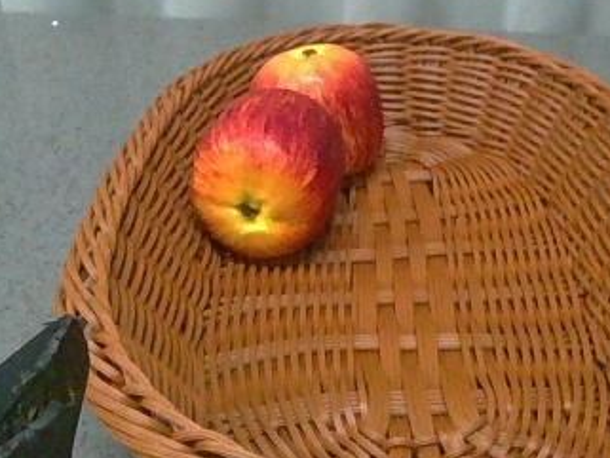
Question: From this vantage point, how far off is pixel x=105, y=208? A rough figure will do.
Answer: 287 mm

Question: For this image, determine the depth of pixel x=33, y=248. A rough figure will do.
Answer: 373 mm

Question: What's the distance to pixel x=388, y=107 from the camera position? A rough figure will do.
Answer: 447 mm

